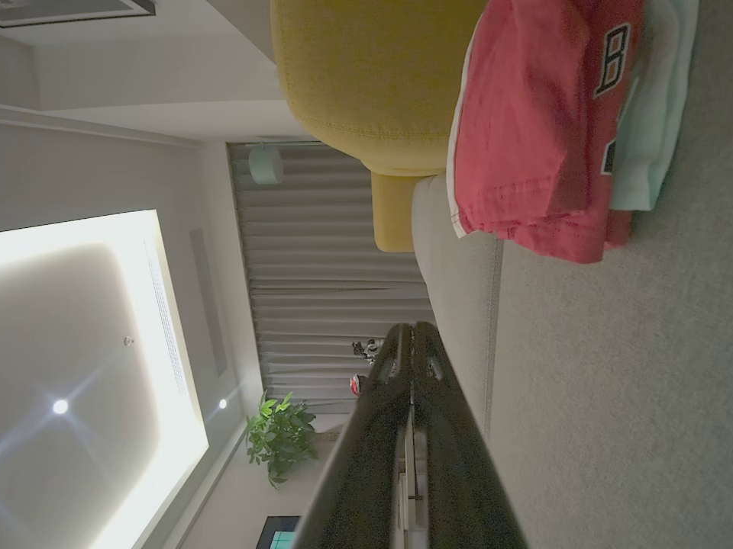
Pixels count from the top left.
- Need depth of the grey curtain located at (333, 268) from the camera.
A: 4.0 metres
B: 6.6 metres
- A
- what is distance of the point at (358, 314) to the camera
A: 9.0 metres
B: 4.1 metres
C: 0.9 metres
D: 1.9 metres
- B
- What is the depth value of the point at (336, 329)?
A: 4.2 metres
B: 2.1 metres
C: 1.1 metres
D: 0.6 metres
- A
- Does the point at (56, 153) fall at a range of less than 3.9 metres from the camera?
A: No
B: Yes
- B
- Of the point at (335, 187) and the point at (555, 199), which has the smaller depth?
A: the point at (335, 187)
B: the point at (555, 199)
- B
